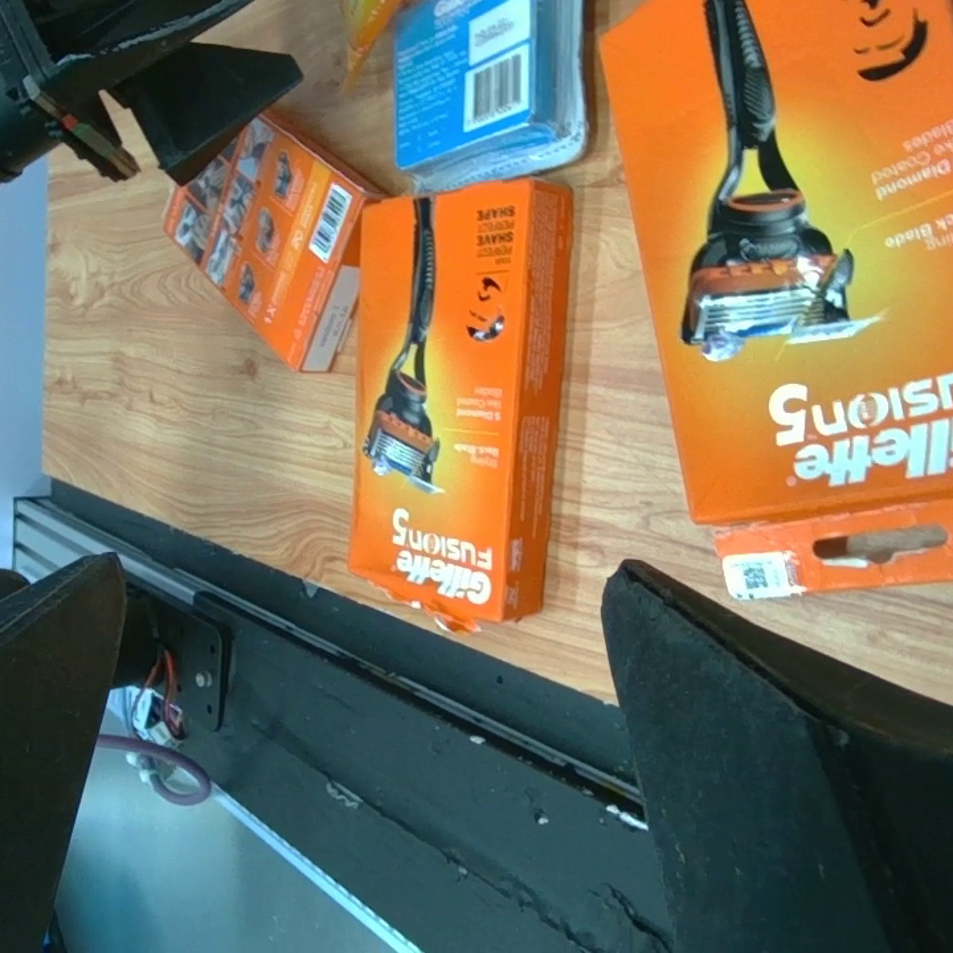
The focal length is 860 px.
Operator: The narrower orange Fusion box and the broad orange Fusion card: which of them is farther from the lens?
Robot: the narrower orange Fusion box
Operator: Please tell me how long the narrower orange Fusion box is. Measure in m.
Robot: 0.186 m
